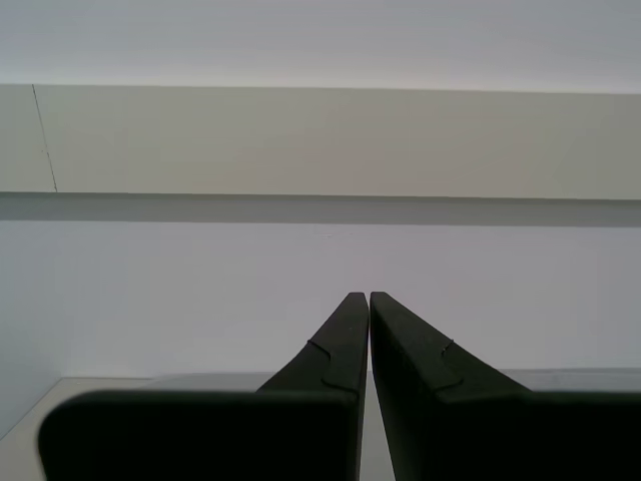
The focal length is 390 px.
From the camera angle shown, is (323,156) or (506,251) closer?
(323,156)

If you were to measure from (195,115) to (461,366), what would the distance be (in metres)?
0.47

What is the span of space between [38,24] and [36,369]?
498 millimetres

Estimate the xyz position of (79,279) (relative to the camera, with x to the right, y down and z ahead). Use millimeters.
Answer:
(-363, 51, 569)

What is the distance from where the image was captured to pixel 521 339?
2.020 feet

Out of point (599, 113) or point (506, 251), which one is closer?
point (599, 113)

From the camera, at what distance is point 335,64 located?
1.540 ft

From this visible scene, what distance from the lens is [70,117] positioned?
456 millimetres

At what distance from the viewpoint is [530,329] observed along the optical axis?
611 mm

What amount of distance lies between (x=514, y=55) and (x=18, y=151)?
607 mm

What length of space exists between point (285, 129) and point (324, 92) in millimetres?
62

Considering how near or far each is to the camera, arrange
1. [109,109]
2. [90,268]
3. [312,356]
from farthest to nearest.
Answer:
[90,268] → [109,109] → [312,356]

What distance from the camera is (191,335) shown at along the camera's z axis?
0.60 m

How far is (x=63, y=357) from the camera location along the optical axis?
61.2 centimetres

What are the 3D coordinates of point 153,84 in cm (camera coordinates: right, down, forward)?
(-20.1, -18.3, 44.8)

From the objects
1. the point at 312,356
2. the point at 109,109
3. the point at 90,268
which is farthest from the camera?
the point at 90,268

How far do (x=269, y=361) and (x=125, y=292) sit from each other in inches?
9.46

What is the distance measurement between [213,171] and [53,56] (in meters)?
0.23

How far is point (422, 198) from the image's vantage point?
54.2 cm

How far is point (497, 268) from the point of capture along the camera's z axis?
577 mm

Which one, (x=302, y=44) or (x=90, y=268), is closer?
(x=302, y=44)

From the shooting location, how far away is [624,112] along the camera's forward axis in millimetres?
465

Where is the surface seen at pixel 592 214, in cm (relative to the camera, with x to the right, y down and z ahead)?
(37.6, -4.2, 55.5)
